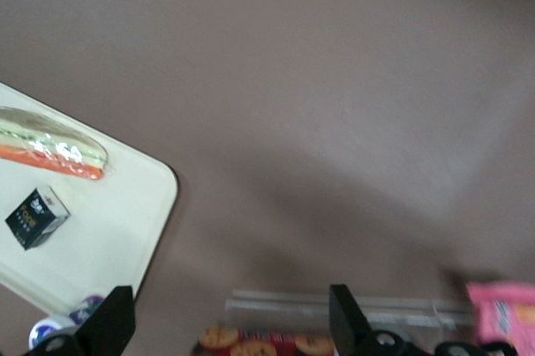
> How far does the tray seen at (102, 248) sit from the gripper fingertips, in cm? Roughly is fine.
37 cm
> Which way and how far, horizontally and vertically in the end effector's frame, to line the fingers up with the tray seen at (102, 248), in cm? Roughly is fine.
left by 20 cm, then down by 9 cm
